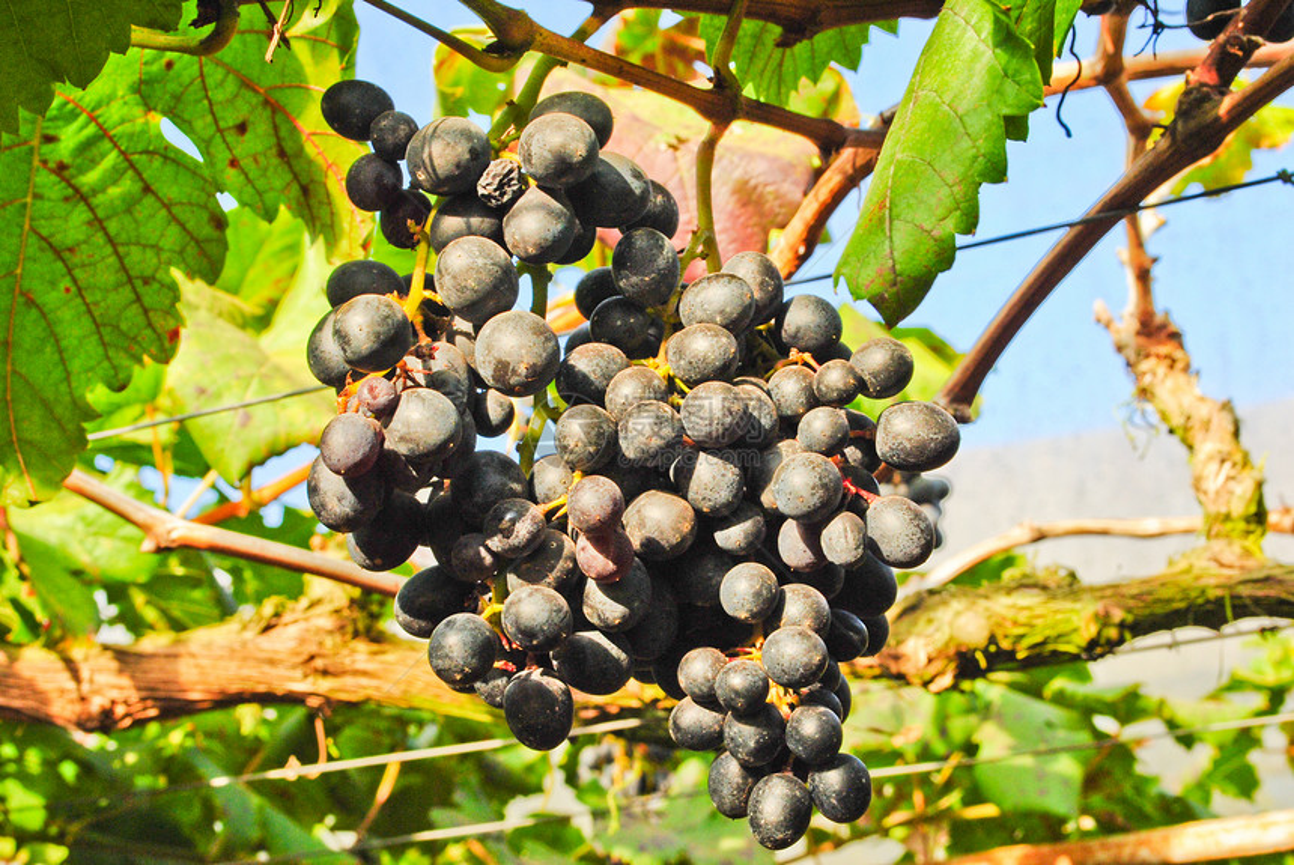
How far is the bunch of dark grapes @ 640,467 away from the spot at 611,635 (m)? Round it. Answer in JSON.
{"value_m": 0.04}

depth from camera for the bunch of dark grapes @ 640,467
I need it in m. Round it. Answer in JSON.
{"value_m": 0.40}

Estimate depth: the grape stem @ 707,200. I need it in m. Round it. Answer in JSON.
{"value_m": 0.45}

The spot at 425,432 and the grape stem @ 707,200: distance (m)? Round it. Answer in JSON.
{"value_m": 0.12}

